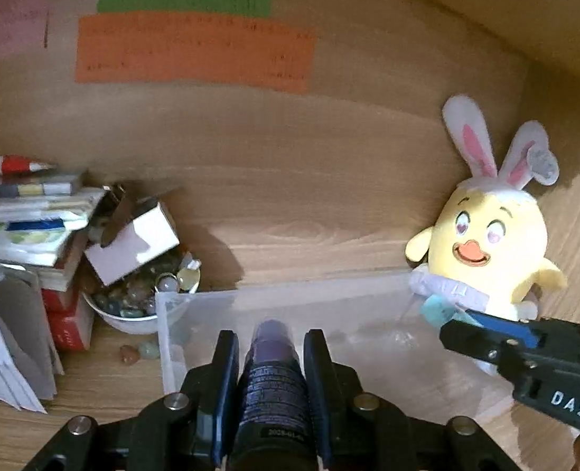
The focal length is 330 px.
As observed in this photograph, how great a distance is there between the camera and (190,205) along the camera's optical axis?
12.02 inches

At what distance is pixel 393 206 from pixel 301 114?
16.9cm

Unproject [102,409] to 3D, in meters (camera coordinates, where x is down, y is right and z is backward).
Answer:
(0.135, -0.146, -0.196)

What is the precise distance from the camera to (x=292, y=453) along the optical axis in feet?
0.208

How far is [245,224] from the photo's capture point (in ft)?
1.107

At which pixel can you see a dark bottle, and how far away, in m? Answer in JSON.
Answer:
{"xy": [271, 414], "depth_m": 0.075}

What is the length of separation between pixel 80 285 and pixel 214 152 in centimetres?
16.6

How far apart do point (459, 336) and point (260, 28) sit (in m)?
0.275

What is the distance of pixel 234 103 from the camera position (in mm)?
268

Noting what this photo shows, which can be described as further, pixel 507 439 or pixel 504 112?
pixel 504 112

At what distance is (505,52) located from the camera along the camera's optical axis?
30.2 cm

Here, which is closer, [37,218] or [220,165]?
[37,218]

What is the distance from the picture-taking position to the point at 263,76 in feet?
0.861

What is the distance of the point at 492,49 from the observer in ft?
0.976

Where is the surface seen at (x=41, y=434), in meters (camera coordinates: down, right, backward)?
(0.148, -0.188, -0.156)

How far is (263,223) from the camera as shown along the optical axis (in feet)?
1.127

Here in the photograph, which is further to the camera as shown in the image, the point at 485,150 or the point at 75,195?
the point at 485,150

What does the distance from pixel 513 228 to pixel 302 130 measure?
0.247m
